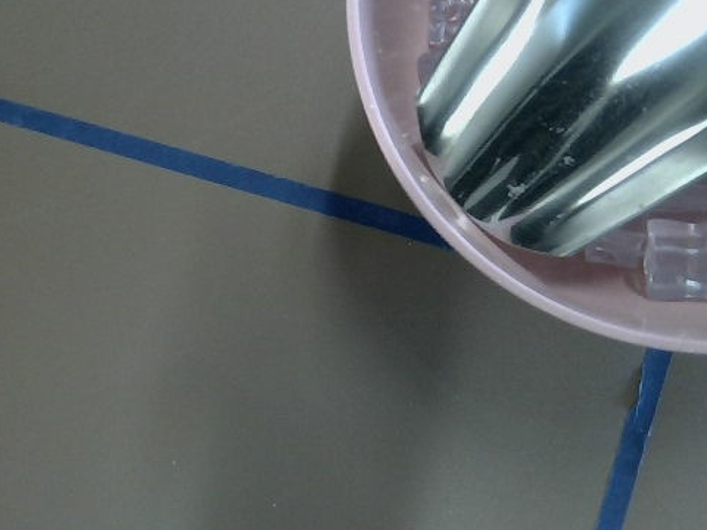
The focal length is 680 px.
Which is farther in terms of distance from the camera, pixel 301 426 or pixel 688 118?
pixel 301 426

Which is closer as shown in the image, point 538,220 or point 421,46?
point 538,220

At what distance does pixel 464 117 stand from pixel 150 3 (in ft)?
0.540

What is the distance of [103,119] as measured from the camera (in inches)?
11.88

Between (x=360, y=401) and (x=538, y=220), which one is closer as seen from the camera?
(x=538, y=220)

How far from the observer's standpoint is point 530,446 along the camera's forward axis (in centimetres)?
28.0

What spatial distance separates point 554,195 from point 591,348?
0.091m

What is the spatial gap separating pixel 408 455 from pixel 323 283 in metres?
0.080

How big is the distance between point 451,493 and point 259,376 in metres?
0.094

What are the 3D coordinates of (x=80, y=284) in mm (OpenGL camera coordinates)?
(-120, -9, -303)

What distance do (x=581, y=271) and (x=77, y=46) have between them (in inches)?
9.26

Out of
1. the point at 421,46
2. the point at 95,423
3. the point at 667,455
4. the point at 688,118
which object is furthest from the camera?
the point at 95,423

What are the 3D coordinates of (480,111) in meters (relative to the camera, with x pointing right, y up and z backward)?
(0.041, 0.049, -0.215)

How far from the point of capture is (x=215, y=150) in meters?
0.296

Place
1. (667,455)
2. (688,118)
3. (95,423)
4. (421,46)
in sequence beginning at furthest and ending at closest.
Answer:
(95,423) → (667,455) → (421,46) → (688,118)

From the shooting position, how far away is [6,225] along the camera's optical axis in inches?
12.07

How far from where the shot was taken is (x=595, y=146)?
209 millimetres

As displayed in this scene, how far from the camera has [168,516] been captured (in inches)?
11.70

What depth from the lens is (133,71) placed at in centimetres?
30.0

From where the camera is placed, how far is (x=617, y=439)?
27.6 centimetres

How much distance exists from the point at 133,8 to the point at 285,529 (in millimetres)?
236

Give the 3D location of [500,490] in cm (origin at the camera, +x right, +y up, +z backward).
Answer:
(6.0, -9.3, -28.1)

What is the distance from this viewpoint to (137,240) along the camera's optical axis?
300 millimetres
